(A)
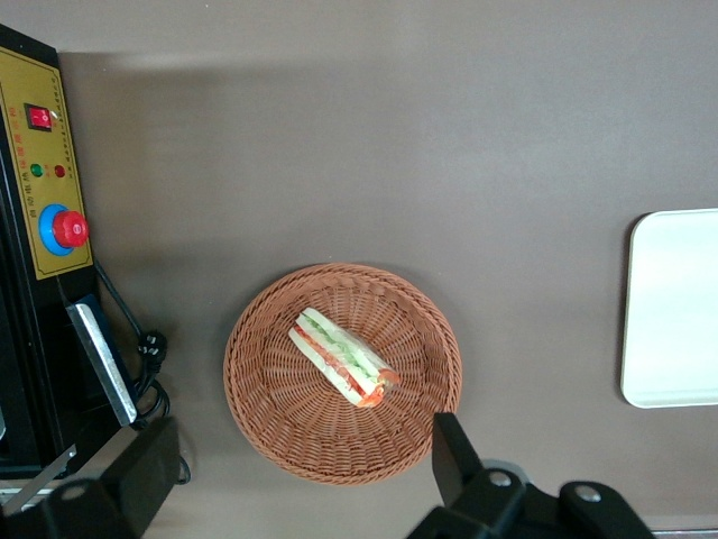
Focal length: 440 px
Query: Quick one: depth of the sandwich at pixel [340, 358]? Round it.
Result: about 48 cm
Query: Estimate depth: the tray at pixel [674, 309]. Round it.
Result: about 57 cm
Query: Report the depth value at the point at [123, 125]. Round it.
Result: about 53 cm
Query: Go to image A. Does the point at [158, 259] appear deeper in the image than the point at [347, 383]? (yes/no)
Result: yes
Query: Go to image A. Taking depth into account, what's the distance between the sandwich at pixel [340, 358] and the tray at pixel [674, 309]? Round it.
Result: about 44 cm
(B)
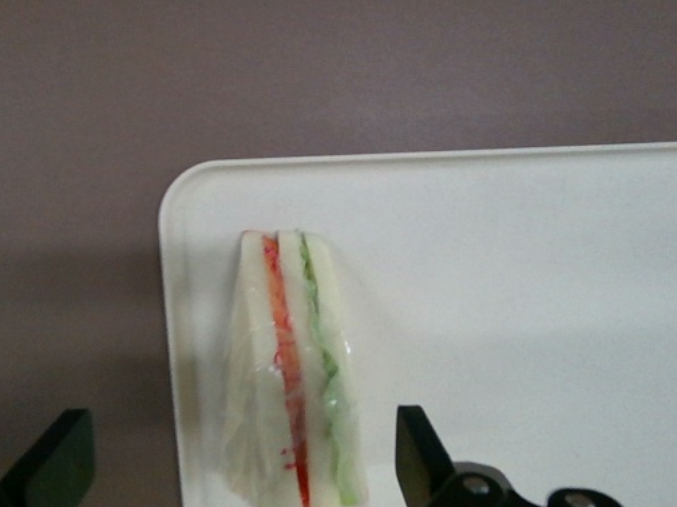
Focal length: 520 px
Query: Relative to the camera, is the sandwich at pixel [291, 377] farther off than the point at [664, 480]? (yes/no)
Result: no
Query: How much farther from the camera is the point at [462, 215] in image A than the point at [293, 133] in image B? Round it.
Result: 25 cm
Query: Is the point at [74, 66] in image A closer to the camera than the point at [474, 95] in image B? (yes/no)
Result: no
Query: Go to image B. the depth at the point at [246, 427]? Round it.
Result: about 28 cm
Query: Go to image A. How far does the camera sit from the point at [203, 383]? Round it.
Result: about 60 cm
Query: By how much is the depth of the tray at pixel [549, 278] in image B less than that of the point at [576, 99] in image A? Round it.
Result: 20 cm
